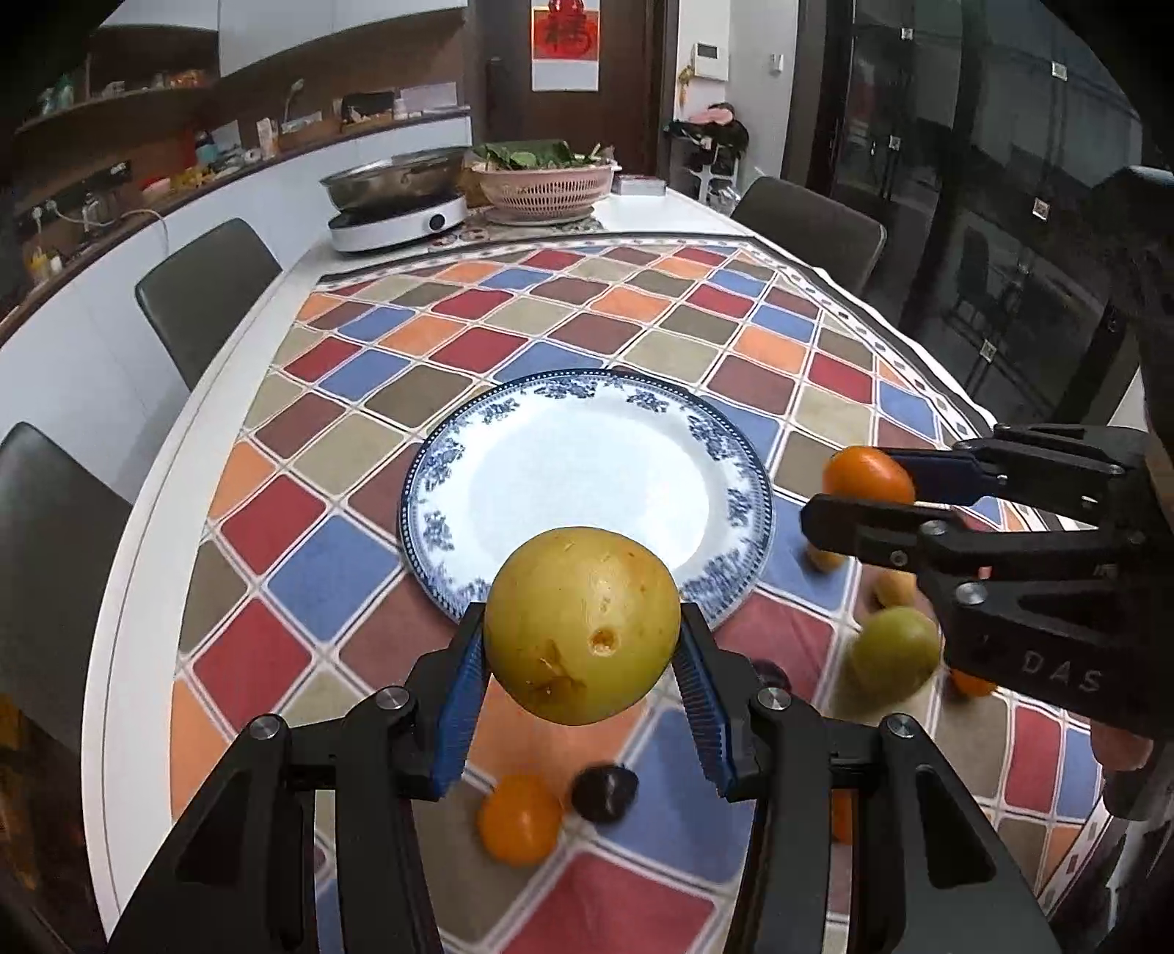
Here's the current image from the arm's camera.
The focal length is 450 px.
If the small orange fruit near (519, 819) drifted to the right in the image, would it gain clearance from the green apple?
A: no
B: yes
Answer: A
Packing a shelf left to right in the order shown in the photo, does the large yellow fruit near (582, 624) go in after or before the white cooker?
A: after
B: before
Answer: A
Which of the white cooker or the dark plum would come nearer the other if slid rightward in the camera's view?
A: the dark plum
B: the white cooker
Answer: B
Switching this landscape shot to portrait by rotating it 90 degrees to the left, is the large yellow fruit near (582, 624) below or above the green apple?
A: above
B: below
Answer: B
With one ping from a sonar on the camera, would it pick up the echo off the white cooker after the one off the small orange fruit near (519, 819)?
A: yes
B: no
Answer: A
